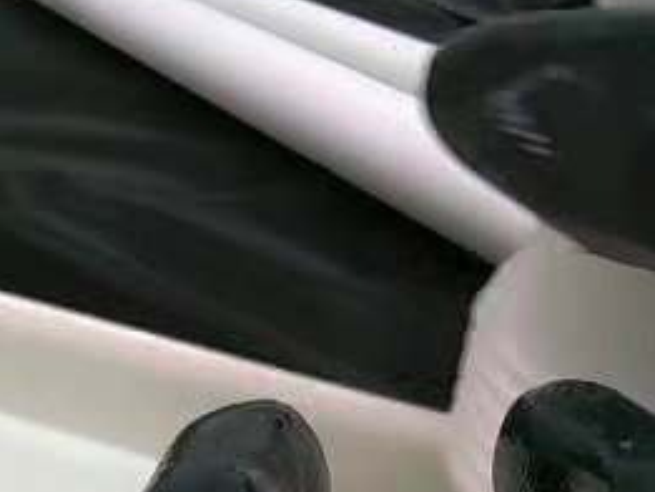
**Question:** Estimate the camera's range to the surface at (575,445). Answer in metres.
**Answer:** Approximately 0.078 metres.

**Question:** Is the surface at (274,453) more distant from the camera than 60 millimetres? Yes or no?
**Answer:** Yes.

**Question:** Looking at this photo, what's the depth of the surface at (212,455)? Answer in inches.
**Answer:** Approximately 3.1 inches.

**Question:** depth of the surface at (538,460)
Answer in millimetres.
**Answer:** Approximately 83 millimetres.

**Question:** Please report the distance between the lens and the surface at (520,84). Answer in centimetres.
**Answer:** Approximately 10.3 centimetres.

